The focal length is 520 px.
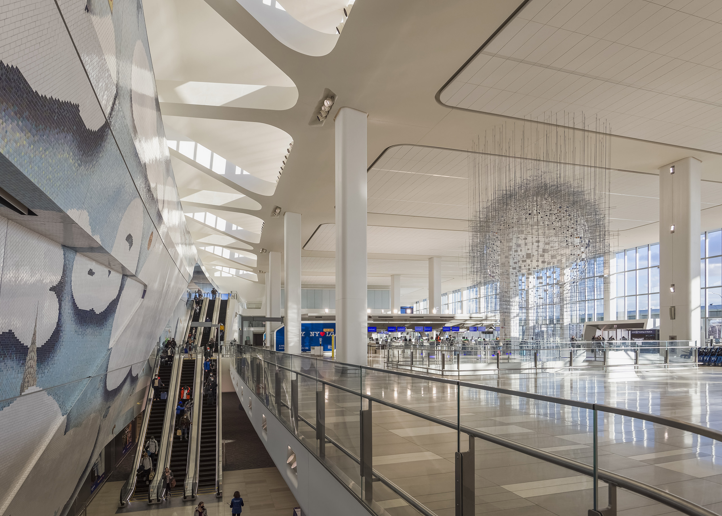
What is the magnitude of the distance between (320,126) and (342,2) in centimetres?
329

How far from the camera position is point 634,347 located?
17679mm

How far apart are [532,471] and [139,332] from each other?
11.4 metres

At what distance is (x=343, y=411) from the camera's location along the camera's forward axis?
5814 mm

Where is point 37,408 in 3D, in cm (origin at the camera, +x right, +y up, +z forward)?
(-314, -146, 500)

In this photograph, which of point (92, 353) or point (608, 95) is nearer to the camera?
point (92, 353)

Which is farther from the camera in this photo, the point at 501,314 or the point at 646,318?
the point at 646,318

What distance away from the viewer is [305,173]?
56.4 feet

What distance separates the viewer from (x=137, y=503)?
608 inches

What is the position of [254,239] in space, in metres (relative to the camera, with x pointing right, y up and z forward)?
(-6.10, 1.04, 29.64)

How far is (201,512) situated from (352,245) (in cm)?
750

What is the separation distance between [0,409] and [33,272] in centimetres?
112

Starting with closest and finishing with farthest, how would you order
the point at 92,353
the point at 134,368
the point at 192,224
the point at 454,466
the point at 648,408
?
the point at 454,466
the point at 92,353
the point at 648,408
the point at 134,368
the point at 192,224

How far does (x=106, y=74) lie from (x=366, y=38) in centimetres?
547

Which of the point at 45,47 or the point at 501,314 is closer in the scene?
the point at 45,47

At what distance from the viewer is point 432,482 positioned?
13.0 feet

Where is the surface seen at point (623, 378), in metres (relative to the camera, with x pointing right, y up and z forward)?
(8.01, -3.69, 16.40)

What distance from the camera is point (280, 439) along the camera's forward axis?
9.90 metres

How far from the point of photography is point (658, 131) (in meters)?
13.8

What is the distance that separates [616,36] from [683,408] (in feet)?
21.1

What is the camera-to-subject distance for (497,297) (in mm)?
15428

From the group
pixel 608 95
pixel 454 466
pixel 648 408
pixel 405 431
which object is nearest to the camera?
pixel 454 466

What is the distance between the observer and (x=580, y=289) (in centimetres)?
1357
